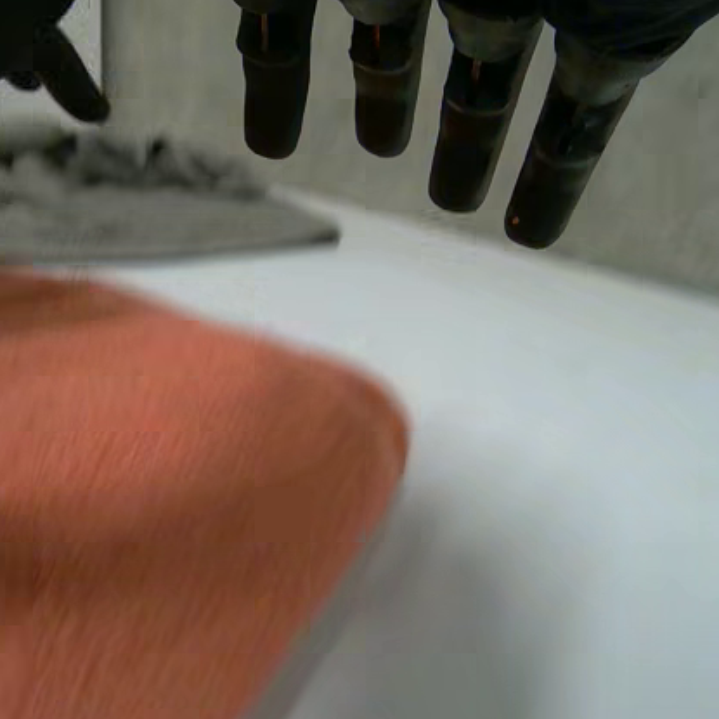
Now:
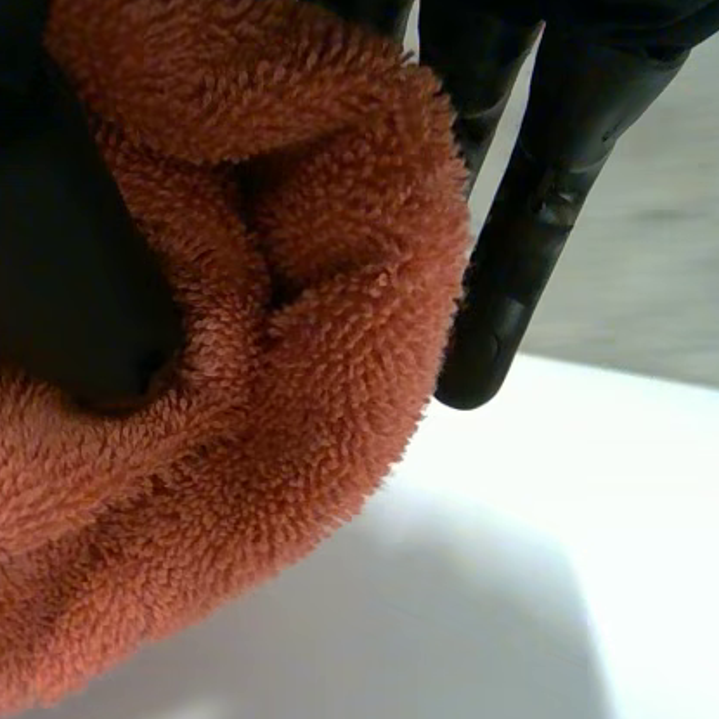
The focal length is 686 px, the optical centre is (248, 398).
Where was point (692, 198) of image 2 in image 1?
out of view
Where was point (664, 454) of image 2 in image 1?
out of view
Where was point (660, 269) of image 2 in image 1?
out of view
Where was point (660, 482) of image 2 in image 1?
out of view
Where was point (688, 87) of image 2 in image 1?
out of view
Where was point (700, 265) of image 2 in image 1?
out of view
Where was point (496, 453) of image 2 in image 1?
out of view
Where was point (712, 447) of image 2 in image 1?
out of view
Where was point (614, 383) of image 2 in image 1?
out of view
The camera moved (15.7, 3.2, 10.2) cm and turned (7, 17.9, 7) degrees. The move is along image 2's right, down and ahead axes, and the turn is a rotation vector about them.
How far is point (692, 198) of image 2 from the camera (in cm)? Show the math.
Match in image 1: out of view, so can't triangulate
Estimated depth: about 44.1 cm
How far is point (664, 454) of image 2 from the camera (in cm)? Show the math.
Match in image 1: out of view, so can't triangulate
Estimated depth: about 29.6 cm
